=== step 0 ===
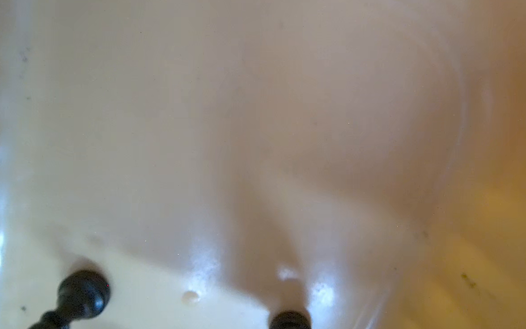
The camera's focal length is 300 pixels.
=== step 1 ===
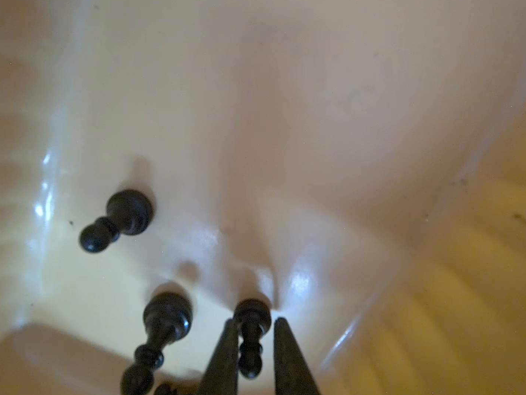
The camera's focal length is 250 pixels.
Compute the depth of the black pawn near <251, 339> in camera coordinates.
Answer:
0.094m
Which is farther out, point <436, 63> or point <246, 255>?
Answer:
Point <246, 255>
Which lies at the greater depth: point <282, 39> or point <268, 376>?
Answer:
Point <268, 376>
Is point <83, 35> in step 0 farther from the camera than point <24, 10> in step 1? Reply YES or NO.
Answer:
YES
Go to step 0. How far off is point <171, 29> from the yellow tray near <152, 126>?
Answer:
0.026m
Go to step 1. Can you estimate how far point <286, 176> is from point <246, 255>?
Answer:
0.034m
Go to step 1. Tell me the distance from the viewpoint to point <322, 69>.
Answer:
0.077m
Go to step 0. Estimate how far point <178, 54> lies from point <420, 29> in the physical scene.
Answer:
0.068m
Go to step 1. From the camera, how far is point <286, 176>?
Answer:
0.089m
